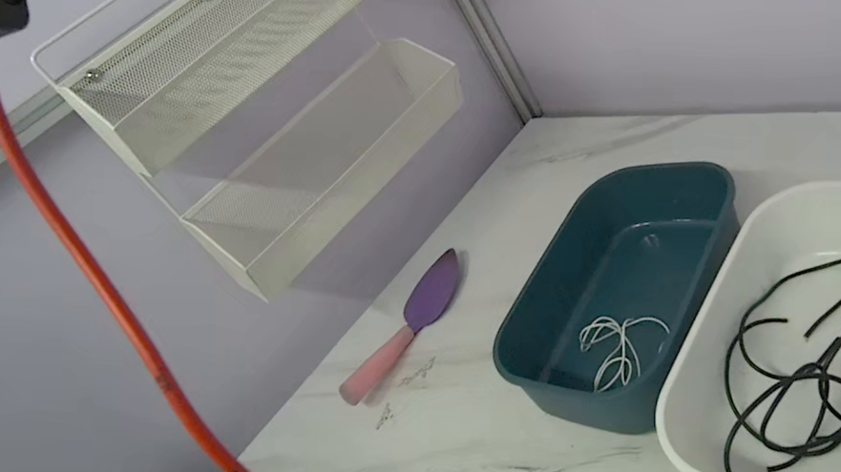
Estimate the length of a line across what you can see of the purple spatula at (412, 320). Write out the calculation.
True span ≈ 19.6 cm
Edges: (351, 404), (457, 260)
Span in pixels = √((457 - 351)² + (404 - 260)²) = 179 px
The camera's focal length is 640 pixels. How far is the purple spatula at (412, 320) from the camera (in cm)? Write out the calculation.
Depth = focal length · true span / span in pixels = 640 · 19.6 / 179 = 70.1 cm
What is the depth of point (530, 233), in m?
0.77
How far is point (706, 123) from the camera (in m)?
0.74
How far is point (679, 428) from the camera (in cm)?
42.0
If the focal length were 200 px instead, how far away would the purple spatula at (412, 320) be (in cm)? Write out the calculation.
Depth = focal length · true span / span in pixels = 200 · 19.6 / 179 = 21.9 cm
